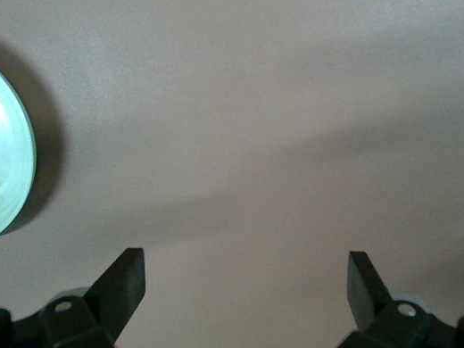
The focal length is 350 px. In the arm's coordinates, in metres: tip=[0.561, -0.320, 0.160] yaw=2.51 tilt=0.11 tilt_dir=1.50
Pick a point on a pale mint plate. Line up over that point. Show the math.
Pale mint plate: at (7, 134)
Going straight down, the gripper lands at: (247, 172)
Offset right in the picture ≈ -0.208 m
Offset up in the picture ≈ 0.044 m
Picture right, in the arm's axes = (cos(yaw), sin(yaw)) = (cos(2.51), sin(2.51)) = (-0.807, 0.590)
Picture up, in the arm's axes = (-sin(yaw), cos(yaw)) = (-0.590, -0.807)
Move = offset right * picture right + offset up * picture up = -0.208 * (-0.807, 0.590) + 0.044 * (-0.590, -0.807) = (0.142, -0.158) m
New position = tip + move = (0.561, -0.320) + (0.142, -0.158) = (0.703, -0.478) m
Distance to move = sqrt(0.142^2 + (-0.158)^2) = 0.212 m
Already lined up (within 0.02 m)? 0.212 >= 0.02, so no
